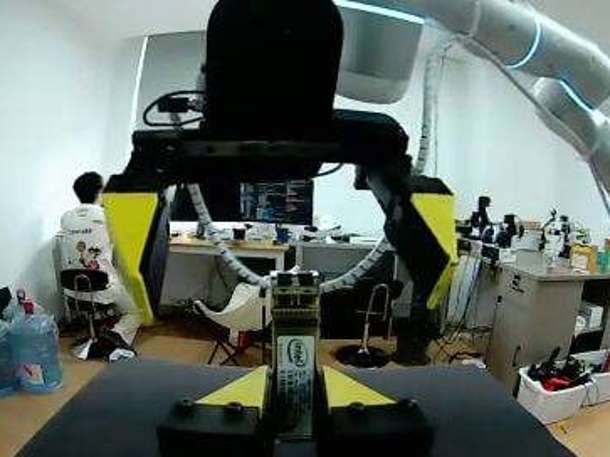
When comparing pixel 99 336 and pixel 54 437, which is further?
pixel 99 336

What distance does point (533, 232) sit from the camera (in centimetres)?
239.0

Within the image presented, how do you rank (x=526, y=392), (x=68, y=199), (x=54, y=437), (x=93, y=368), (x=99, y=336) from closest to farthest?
(x=54, y=437) → (x=526, y=392) → (x=93, y=368) → (x=99, y=336) → (x=68, y=199)

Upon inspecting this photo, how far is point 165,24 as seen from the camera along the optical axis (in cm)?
257.5

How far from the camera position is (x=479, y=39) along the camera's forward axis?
30.0 cm

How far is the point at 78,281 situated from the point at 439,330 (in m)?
2.55

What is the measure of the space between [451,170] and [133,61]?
3.07 metres

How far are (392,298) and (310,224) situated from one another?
90.3 centimetres

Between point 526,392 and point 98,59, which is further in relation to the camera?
point 98,59

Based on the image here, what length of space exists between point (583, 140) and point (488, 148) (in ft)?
9.14

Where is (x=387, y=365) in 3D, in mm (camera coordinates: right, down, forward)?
(534, 877, 2113)

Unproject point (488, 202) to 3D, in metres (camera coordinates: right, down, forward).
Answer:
(1.208, -0.176, 2.108)

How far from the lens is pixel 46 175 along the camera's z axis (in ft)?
6.84

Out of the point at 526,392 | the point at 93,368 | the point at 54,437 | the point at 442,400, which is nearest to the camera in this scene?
the point at 54,437

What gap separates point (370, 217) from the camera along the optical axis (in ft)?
9.34

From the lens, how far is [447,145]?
287.0 centimetres

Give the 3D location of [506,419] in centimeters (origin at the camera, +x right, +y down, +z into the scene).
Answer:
(29.5, 27.3, 39.7)

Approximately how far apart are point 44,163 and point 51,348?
1.41m

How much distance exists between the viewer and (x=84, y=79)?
239.4 centimetres

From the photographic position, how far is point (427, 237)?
114 mm

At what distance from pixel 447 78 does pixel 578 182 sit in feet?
5.23

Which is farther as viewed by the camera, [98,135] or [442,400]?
[98,135]

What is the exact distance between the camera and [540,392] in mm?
1308
